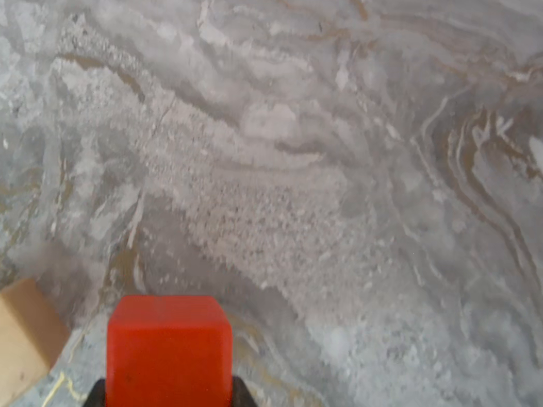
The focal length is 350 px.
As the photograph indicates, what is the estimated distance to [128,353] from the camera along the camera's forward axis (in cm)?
7.2

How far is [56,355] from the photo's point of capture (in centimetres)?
10.2

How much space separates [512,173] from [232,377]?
16.7cm

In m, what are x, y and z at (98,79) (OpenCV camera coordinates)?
(-0.071, -0.049, 0.130)

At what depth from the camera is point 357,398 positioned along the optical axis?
0.546 ft

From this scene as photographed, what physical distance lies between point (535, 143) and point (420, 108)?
0.057 meters

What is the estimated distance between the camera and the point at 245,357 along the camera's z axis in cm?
14.9

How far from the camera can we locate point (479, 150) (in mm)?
190

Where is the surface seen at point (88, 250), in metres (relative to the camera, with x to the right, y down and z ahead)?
(-0.074, 0.018, 0.127)

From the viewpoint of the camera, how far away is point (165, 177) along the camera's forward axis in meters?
0.139

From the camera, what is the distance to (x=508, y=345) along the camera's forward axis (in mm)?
191

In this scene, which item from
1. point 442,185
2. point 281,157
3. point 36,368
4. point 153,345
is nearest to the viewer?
point 153,345

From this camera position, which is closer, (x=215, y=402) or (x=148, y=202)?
(x=215, y=402)

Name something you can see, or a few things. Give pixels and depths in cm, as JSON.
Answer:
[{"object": "red block", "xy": [166, 379], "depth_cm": 7.4}]

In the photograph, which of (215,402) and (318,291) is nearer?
(215,402)

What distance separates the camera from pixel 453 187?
18.5 cm

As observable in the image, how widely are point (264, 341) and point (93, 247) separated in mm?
81

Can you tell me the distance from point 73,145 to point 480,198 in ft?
0.597
